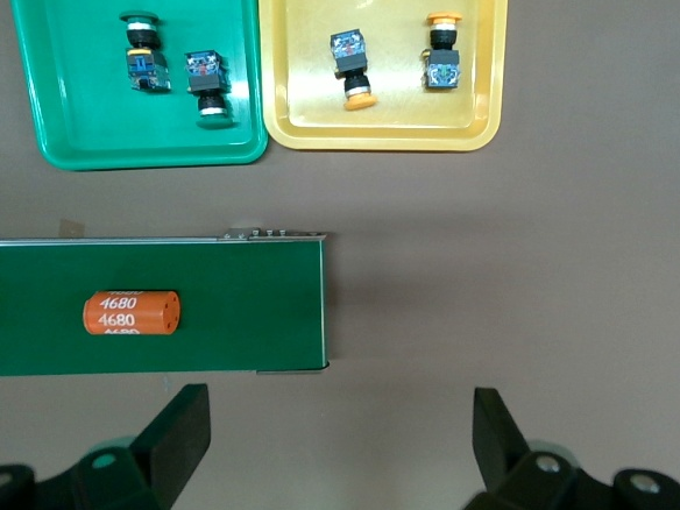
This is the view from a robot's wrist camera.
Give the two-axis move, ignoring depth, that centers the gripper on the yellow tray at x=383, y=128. Right: 0.9 in / up: 5.6 in.
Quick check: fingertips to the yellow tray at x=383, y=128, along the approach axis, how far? 15.1 in.
